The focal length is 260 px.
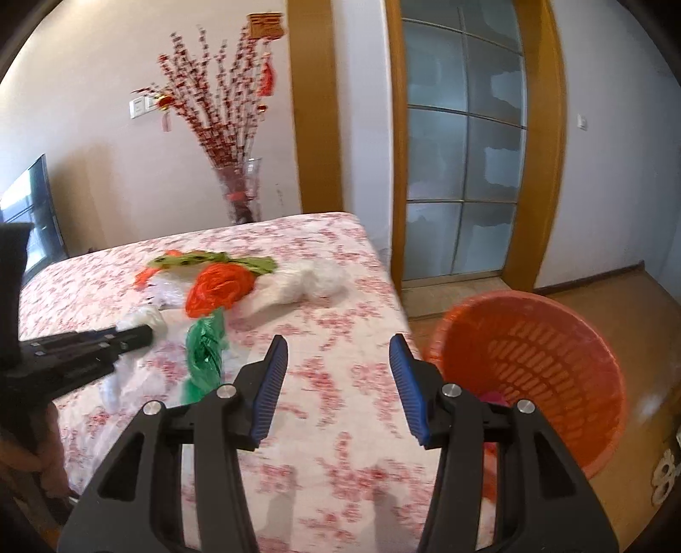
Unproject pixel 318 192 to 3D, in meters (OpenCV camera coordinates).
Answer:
(-0.078, -0.322, 0.948)

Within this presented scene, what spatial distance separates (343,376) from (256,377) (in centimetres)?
15.1

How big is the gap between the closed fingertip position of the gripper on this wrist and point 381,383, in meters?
0.11

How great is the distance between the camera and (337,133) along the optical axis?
83.3cm

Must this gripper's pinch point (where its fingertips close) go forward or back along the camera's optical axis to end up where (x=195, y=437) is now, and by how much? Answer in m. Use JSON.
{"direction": "back", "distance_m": 0.076}

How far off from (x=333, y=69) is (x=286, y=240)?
2.287 feet

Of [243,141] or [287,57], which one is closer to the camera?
[243,141]

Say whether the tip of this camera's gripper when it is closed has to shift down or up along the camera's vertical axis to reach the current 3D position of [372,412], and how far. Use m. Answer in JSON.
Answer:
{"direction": "down", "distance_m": 0.072}

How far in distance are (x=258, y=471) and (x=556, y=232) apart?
1.79 metres

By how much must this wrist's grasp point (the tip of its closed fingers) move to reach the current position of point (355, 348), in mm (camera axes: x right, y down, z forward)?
(15, 33, 122)

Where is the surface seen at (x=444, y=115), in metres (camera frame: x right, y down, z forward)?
(0.548, -0.842, 1.080)

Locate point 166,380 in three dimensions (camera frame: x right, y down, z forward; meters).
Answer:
(-0.176, 0.104, 0.210)

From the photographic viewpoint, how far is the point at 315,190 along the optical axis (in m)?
0.94

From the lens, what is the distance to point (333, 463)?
15.2 cm

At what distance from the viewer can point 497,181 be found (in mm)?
1293

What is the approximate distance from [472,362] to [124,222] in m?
1.37

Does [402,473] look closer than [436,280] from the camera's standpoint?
Yes

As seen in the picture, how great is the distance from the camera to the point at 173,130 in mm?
744

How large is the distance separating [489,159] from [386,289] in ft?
4.55

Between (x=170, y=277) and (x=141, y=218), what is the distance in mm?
917

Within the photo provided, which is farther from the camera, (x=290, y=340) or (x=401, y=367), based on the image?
(x=290, y=340)

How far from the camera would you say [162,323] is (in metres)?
0.19

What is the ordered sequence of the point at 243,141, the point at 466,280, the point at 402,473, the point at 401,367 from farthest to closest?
the point at 466,280, the point at 243,141, the point at 402,473, the point at 401,367

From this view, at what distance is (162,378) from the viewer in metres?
0.21

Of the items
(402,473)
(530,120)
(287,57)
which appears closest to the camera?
(402,473)

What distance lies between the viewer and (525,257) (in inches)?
53.61

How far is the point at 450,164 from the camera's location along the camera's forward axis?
123.2 centimetres
